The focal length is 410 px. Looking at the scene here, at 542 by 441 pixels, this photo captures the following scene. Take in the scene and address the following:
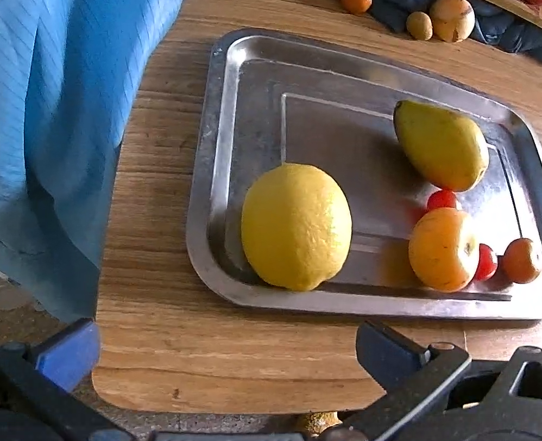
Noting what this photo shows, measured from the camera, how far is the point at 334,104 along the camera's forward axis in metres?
0.275

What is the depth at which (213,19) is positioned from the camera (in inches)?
11.45

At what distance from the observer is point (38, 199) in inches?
10.52

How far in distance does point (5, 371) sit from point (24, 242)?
0.826ft

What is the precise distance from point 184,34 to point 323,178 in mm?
176

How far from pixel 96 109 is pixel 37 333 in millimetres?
710

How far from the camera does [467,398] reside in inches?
3.31

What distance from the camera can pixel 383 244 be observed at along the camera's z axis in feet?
0.772

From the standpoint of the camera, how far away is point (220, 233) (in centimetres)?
21.0

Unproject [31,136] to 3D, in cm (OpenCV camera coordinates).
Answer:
(-15.1, -5.5, 21.9)

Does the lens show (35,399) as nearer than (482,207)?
Yes

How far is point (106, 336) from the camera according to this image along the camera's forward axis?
17.4cm

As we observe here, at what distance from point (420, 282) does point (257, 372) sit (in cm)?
11.2

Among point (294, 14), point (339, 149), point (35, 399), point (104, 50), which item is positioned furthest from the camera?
point (294, 14)

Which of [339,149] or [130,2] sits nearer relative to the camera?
[130,2]

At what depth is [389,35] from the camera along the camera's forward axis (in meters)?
0.338

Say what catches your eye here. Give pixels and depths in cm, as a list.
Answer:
- lemon (296, 227): 16.9 cm
- steel tray (218, 151): 22.4 cm
- mandarin (521, 260): 23.4 cm
- yellow-green pear (440, 144): 23.1 cm
- orange-yellow apple (441, 249): 20.1 cm

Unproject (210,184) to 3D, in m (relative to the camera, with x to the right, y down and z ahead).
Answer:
(-0.031, -0.019, 0.208)
